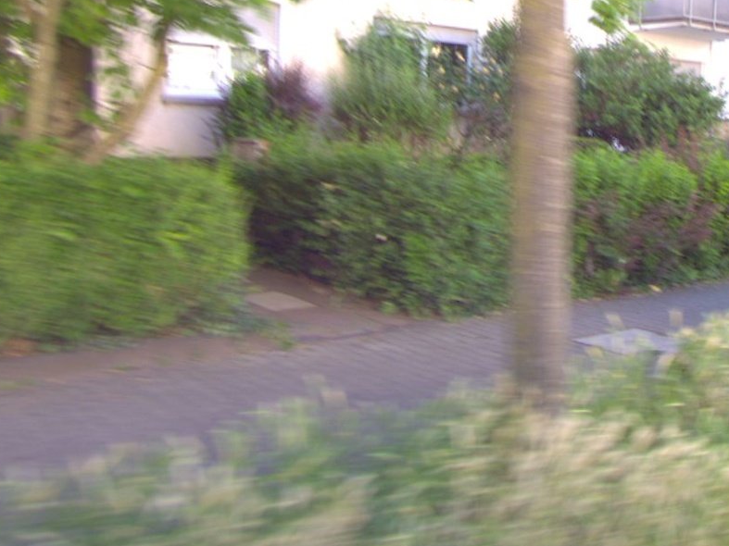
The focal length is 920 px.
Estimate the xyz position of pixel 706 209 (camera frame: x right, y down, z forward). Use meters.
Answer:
(3.41, -0.59, 8.86)

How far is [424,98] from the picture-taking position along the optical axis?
12.7 meters

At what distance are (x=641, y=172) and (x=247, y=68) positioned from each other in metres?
5.52

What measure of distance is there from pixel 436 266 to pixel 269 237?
275 cm

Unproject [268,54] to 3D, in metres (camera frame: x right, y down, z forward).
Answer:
(-1.27, -2.80, 12.18)

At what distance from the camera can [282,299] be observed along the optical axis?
24.3 ft

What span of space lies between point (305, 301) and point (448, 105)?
321 inches

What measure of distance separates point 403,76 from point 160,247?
7777 millimetres

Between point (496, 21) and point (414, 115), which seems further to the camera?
point (496, 21)

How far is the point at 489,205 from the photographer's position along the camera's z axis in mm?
7374

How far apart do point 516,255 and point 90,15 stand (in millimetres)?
3777

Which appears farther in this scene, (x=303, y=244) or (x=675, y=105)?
(x=675, y=105)

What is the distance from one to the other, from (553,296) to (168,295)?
3524 millimetres

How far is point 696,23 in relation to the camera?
1808 cm

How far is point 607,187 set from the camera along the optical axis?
321 inches

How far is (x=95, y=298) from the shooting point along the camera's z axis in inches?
217

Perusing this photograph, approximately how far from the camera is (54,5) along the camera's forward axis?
5573 mm

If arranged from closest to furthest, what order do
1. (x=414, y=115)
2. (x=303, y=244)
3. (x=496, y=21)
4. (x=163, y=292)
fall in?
(x=163, y=292)
(x=303, y=244)
(x=414, y=115)
(x=496, y=21)

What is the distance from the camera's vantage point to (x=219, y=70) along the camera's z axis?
1322cm

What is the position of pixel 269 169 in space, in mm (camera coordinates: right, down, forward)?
(-898, -954, 8910)

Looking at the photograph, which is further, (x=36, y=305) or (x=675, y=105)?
(x=675, y=105)

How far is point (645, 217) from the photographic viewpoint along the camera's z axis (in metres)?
8.53

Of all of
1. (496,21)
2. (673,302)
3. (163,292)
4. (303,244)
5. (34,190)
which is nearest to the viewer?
(34,190)
